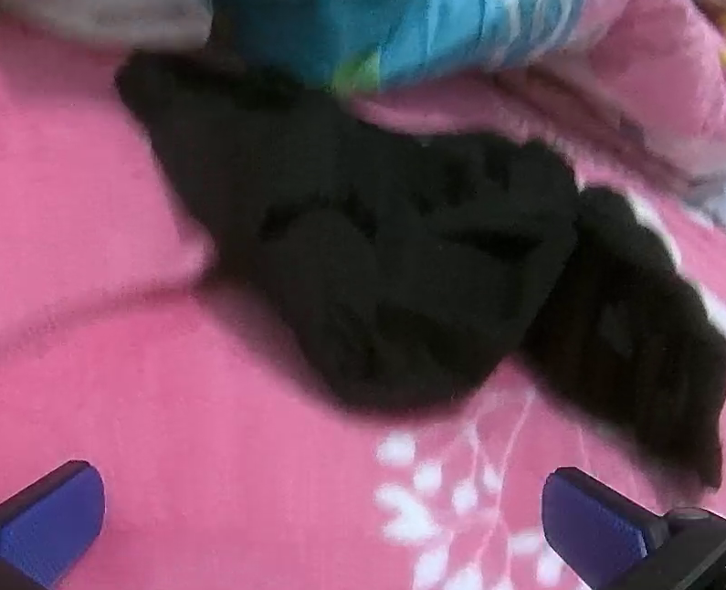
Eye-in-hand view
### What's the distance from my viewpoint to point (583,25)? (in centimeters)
49.0 centimeters

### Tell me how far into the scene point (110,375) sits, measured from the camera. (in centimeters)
17.5 centimeters

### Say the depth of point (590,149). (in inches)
26.0 inches

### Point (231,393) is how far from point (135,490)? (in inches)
1.9 inches

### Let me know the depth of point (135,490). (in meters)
0.150 meters

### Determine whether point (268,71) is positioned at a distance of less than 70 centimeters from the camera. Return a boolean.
true

